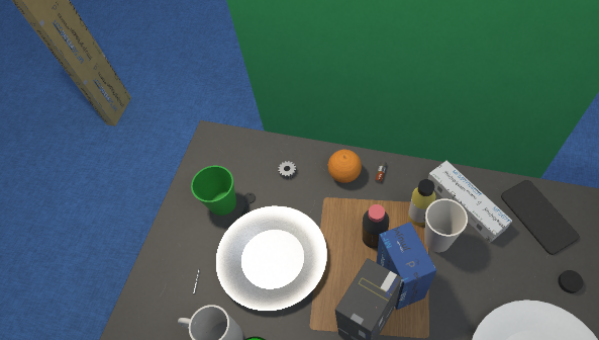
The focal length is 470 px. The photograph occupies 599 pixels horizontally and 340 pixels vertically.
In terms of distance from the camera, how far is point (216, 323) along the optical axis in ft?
2.86

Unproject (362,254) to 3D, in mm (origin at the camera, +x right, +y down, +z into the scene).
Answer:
(126, 169, 923)

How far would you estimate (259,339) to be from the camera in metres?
0.74

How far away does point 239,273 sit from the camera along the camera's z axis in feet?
3.03

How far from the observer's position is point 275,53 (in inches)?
51.83

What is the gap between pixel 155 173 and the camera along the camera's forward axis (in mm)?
2073

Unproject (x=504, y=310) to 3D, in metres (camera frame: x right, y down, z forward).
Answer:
(0.376, 0.256, 0.817)

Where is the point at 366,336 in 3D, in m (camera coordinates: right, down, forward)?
(0.105, 0.263, 0.720)

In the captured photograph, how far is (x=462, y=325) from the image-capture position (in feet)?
2.72

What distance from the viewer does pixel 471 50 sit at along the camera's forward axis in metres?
1.11

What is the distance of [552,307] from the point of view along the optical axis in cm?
80.8

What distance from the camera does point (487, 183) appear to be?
0.98m

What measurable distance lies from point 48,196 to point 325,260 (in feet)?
5.27

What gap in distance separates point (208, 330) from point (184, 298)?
0.297 feet
